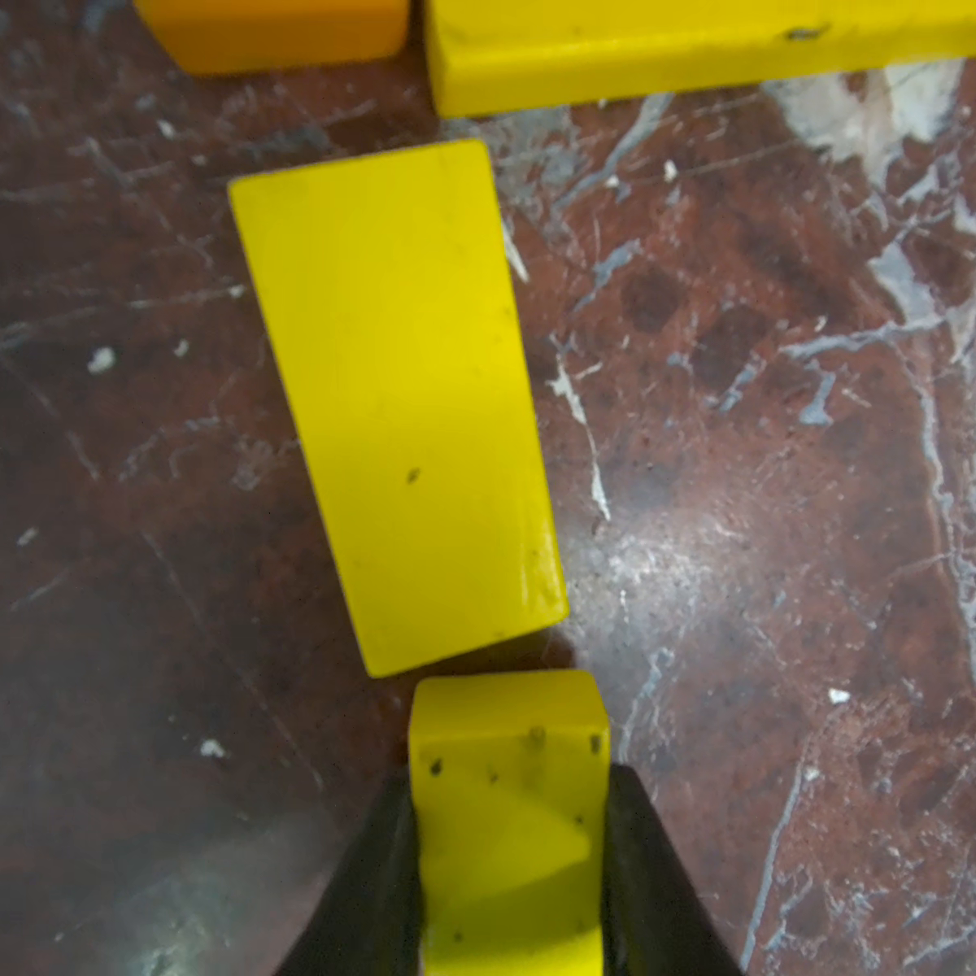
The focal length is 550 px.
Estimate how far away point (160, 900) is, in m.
0.093
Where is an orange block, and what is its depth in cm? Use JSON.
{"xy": [216, 35], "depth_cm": 6.1}
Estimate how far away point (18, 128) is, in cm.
6.7
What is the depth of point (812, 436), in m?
0.098
